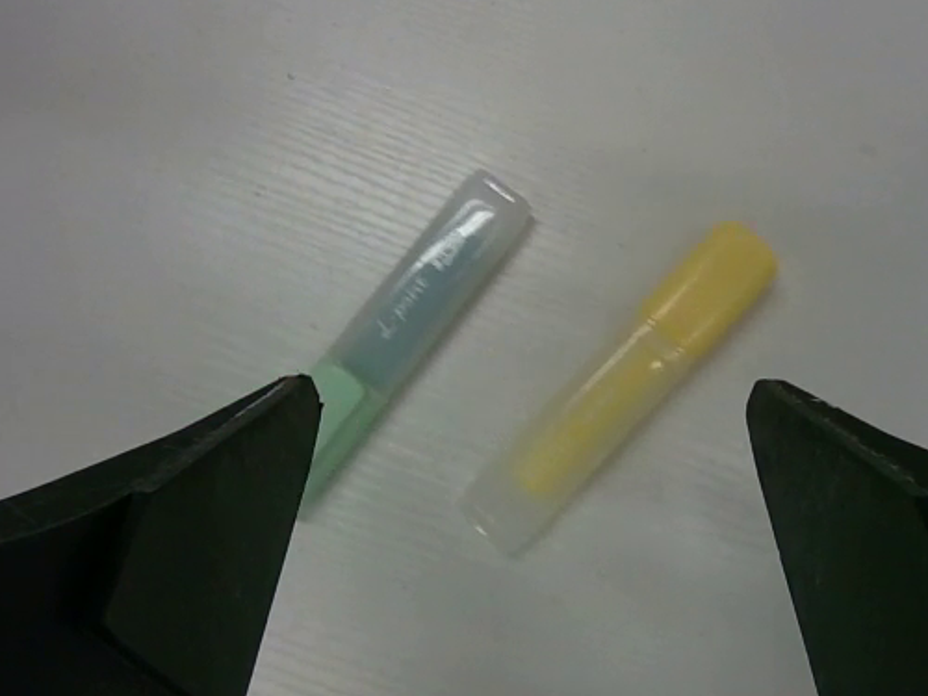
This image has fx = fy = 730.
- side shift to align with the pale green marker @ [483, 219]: Left: 1.4cm.
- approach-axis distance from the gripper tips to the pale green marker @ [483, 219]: 7.8cm.
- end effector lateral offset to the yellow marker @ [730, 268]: Right: 5.8cm.
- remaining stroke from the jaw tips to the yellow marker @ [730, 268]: 6.2cm.
